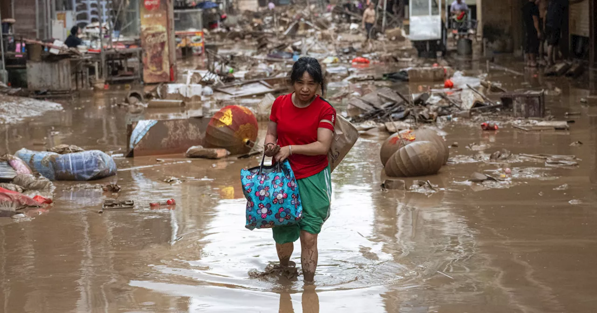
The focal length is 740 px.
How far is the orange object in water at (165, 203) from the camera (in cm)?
731.6
